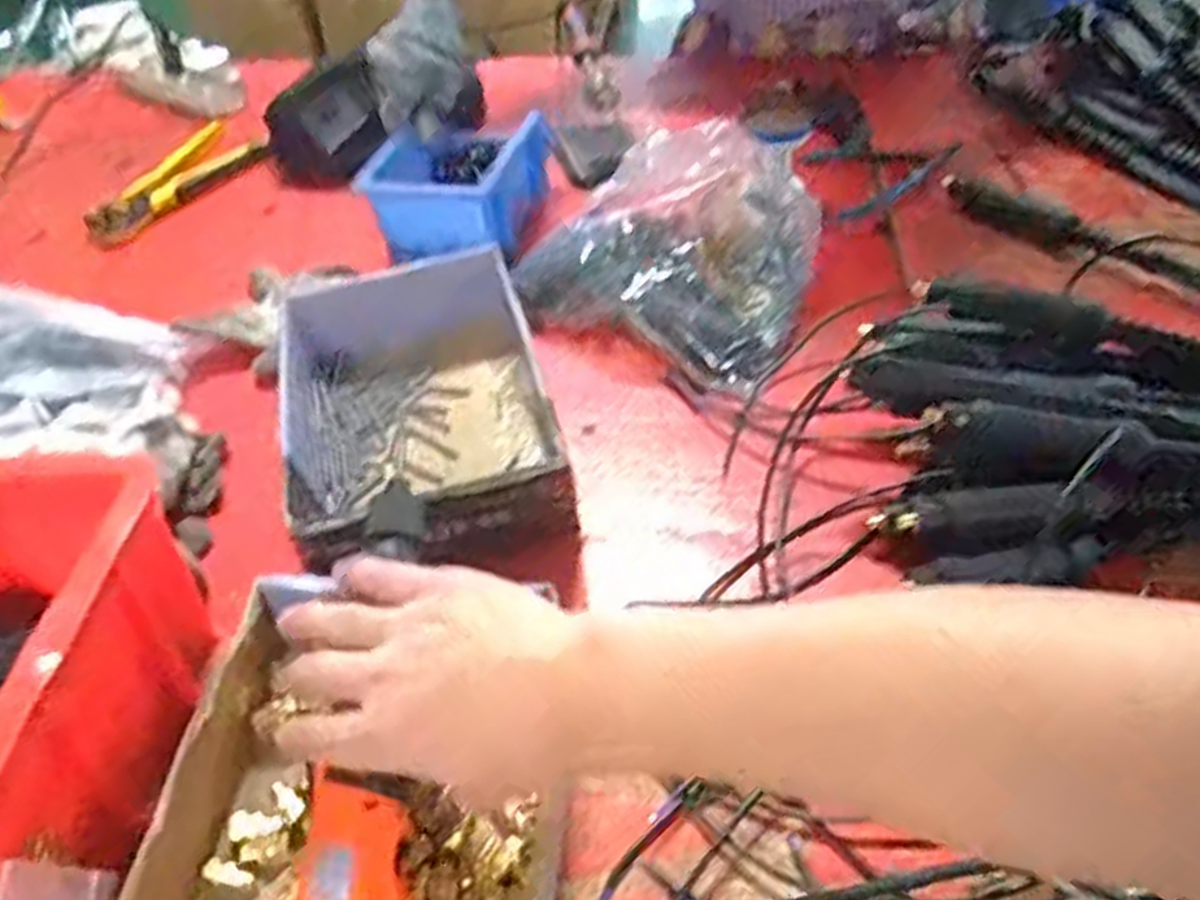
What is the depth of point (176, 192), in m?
0.944
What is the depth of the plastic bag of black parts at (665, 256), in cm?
76.8
